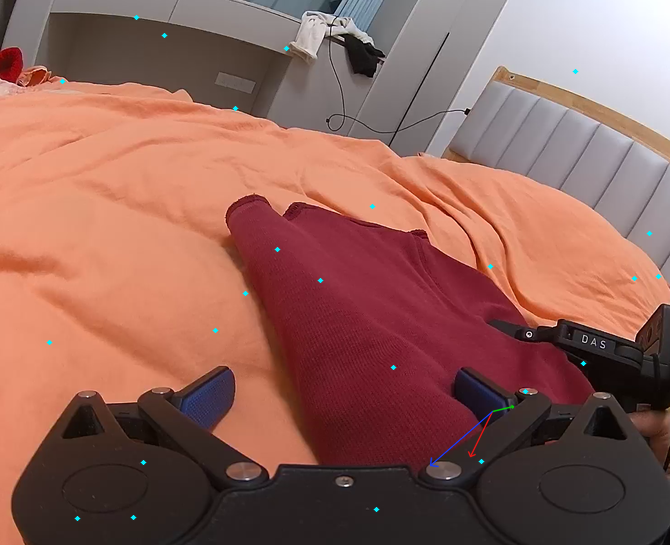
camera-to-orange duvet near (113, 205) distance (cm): 20.3
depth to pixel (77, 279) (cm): 13.4
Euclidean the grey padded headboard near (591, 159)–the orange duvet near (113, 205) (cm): 128.6
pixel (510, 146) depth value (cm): 118.8
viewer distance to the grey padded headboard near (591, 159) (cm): 88.2
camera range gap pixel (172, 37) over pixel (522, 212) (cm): 93.6
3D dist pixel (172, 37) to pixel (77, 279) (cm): 212.4
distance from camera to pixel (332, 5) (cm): 194.3
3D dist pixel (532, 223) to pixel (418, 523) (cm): 61.3
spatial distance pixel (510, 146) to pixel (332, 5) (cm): 180.2
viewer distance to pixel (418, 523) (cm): 4.6
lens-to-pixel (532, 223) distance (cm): 53.7
